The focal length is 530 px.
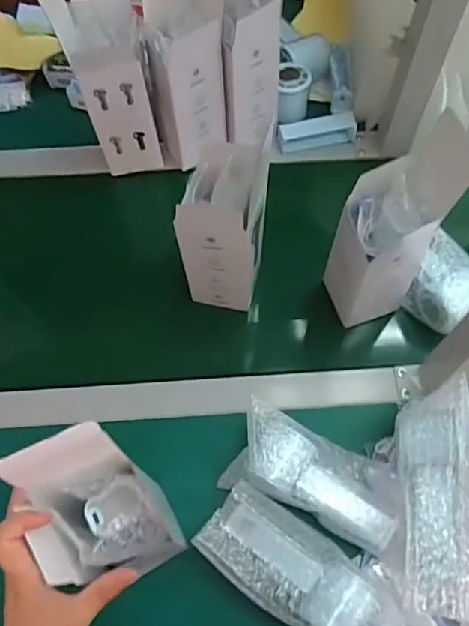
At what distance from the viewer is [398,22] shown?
0.60 meters

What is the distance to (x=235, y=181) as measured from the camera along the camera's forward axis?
1.633ft

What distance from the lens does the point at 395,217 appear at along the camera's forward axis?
1.615 feet

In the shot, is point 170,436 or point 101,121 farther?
point 101,121

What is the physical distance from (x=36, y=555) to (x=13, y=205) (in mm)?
838

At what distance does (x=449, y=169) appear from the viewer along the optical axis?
44.6cm

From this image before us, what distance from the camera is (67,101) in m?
0.77

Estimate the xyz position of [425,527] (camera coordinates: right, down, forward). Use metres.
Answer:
(0.166, 0.186, 0.443)

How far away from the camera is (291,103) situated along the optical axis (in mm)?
716

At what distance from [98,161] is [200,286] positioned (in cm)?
24.4

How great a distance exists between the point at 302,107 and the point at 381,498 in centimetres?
51.5

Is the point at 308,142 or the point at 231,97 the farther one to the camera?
the point at 308,142

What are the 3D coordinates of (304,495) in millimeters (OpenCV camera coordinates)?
(66, 172, 486)

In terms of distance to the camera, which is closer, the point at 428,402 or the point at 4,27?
the point at 428,402

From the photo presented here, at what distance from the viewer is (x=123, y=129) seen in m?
0.66

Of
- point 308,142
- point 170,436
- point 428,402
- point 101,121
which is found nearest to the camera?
point 428,402

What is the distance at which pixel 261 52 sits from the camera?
620mm

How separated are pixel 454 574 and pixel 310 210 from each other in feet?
2.09

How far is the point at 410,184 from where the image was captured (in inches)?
18.89

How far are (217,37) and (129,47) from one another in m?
0.10

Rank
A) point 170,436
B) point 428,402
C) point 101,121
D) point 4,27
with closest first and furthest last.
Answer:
point 428,402
point 170,436
point 101,121
point 4,27

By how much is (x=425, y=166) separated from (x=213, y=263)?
216mm

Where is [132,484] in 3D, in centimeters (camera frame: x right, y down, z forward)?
(-7.3, 12.5, 37.4)
